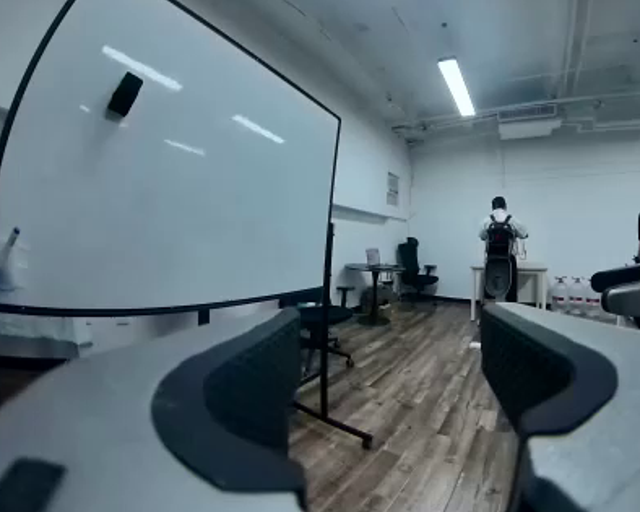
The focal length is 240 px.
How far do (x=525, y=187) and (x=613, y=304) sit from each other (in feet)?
15.494

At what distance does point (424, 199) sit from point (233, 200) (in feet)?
14.924

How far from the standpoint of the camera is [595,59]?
3.854 ft

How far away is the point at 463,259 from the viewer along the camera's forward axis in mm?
4108

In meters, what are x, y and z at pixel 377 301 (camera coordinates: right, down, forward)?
(0.834, 0.704, 3.699)

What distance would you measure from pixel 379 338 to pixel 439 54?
3.686m

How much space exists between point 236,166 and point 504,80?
3904 millimetres

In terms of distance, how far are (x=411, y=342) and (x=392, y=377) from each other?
81.4 cm

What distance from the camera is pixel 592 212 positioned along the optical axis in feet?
8.080

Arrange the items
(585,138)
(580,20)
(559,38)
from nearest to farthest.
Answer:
1. (580,20)
2. (559,38)
3. (585,138)

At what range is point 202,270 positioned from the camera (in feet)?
2.763

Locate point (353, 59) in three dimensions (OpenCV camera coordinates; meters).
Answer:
(0.270, -2.349, 2.355)

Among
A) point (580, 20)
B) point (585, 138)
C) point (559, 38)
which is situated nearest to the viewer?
point (580, 20)

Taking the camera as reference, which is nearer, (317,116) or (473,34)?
(317,116)

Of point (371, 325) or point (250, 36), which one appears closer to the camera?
point (250, 36)

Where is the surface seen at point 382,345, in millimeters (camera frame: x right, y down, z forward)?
(637, 999, 2670)

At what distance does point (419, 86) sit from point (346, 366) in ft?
12.503

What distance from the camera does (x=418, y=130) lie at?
3.966m

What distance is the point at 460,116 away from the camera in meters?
3.191

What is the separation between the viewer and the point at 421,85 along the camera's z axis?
285.5 centimetres

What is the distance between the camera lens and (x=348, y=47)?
226.5 cm

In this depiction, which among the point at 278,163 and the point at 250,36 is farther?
the point at 250,36

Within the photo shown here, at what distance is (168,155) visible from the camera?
2.267 ft
